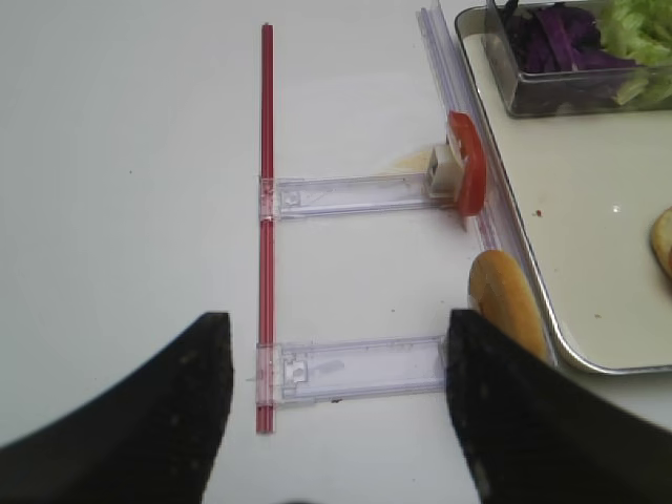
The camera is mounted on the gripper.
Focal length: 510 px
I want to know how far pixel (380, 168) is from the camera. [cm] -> 42.7 centimetres
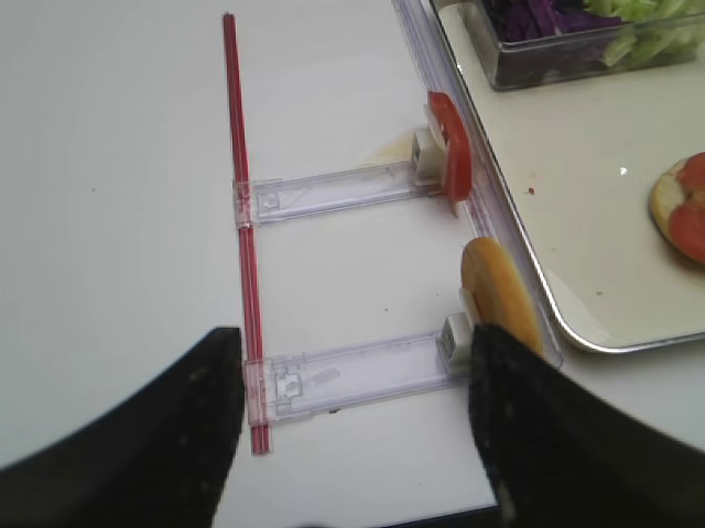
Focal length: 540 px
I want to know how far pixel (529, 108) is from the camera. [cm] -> 43.7 centimetres
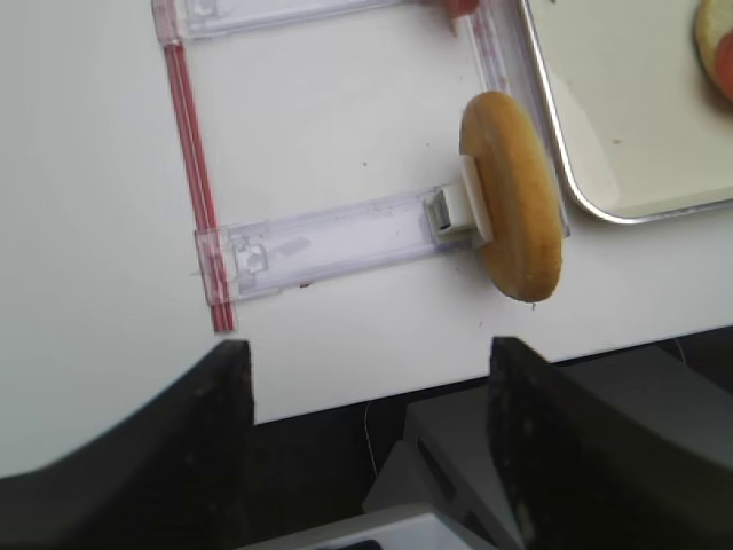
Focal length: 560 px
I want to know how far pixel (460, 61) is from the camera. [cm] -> 30.9 centimetres
